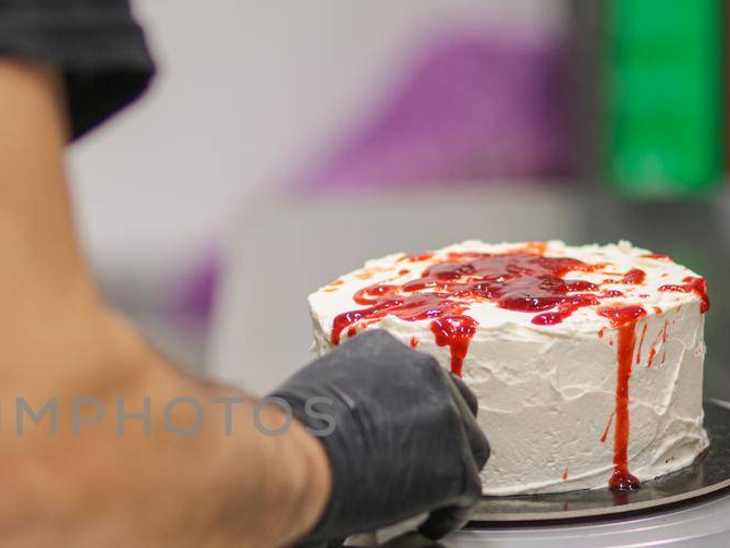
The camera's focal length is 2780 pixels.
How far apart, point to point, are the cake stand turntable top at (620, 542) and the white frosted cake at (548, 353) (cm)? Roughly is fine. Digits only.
13
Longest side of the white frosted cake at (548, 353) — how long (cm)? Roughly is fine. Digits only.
20
